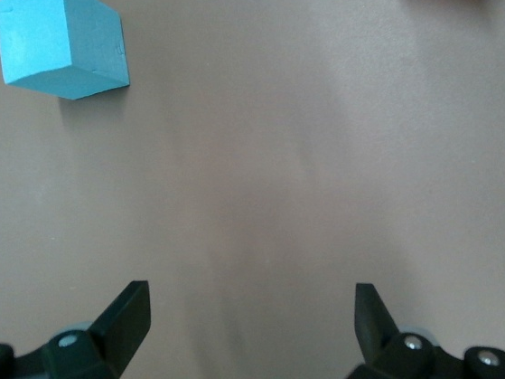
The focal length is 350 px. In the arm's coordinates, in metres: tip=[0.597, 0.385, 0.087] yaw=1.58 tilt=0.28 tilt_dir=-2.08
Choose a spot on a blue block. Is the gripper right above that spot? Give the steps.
Blue block: pixel (60, 37)
Spot straight below the gripper: (293, 247)
Offset right in the picture ≈ -0.148 m
Offset up in the picture ≈ 0.149 m
Picture right, in the arm's axes = (cos(yaw), sin(yaw)) = (cos(1.58), sin(1.58)) = (-0.009, 1.000)
Picture up, in the arm's axes = (-sin(yaw), cos(yaw)) = (-1.000, -0.009)
Move = offset right * picture right + offset up * picture up = -0.148 * (-0.009, 1.000) + 0.149 * (-1.000, -0.009) = (-0.148, -0.149) m
Goal = tip + move = (0.597, 0.385) + (-0.148, -0.149) = (0.449, 0.236) m
Length of the move = sqrt((-0.148)^2 + (-0.149)^2) = 0.210 m
Lined up (within 0.02 m)? 0.210 >= 0.02, so no
